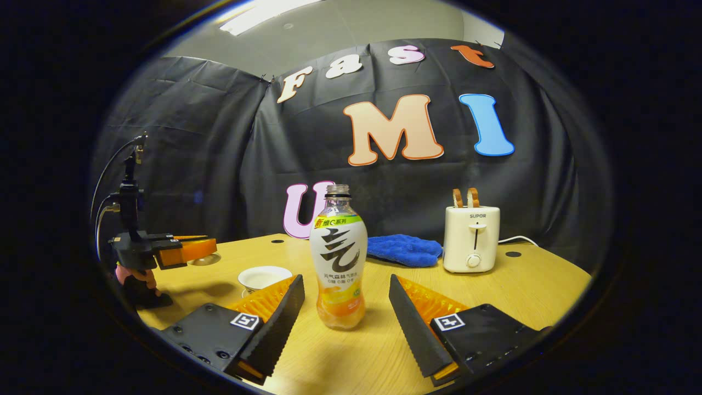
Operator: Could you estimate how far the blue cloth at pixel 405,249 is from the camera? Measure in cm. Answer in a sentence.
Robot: From where the picture was taken, the blue cloth at pixel 405,249 is about 47.3 centimetres away.
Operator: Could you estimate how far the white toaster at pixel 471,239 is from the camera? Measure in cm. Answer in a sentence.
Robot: From where the picture was taken, the white toaster at pixel 471,239 is about 31.3 centimetres away.
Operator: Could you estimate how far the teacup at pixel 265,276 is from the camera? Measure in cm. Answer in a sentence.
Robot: From where the picture was taken, the teacup at pixel 265,276 is about 25.3 centimetres away.
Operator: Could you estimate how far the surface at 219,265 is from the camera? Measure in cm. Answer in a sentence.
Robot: From where the picture was taken, the surface at 219,265 is about 36.9 centimetres away.
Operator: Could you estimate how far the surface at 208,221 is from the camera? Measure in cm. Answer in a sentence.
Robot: From where the picture was taken, the surface at 208,221 is about 78.5 centimetres away.
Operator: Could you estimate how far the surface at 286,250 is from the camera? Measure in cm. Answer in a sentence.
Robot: From where the picture was taken, the surface at 286,250 is about 60.1 centimetres away.
